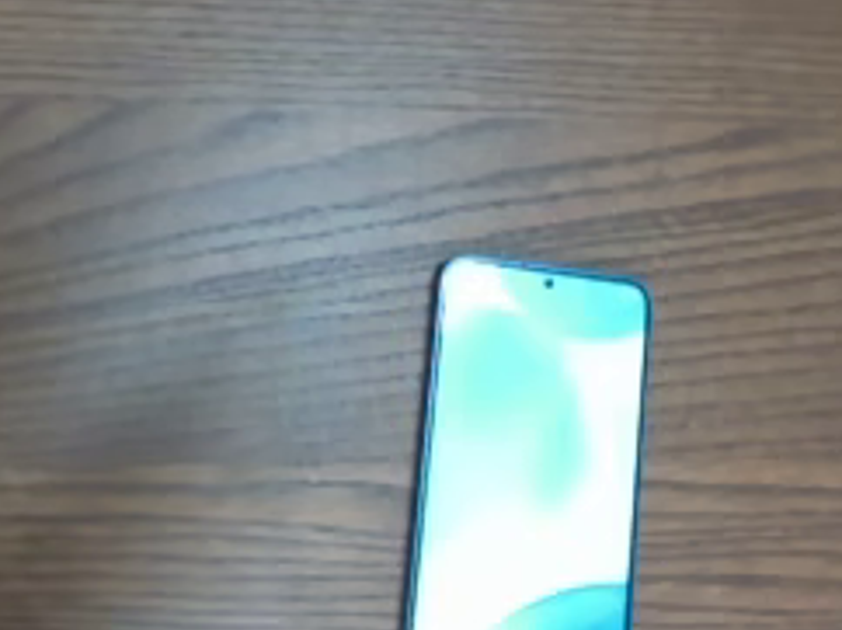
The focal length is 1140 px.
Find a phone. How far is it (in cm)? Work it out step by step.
Pixel: (537, 384)
Opposite edges: (417, 503), (636, 518)
Size in the image = sqrt((636 - 417)^2 + (518 - 503)^2) = 220 px
Actual size: about 7.5 cm
Distance = focal length * actual size / size in the image = 1140 * 7.5 / 220 = 38.9 cm
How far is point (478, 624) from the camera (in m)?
0.37
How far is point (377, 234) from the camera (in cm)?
38.8
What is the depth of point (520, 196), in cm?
39.9
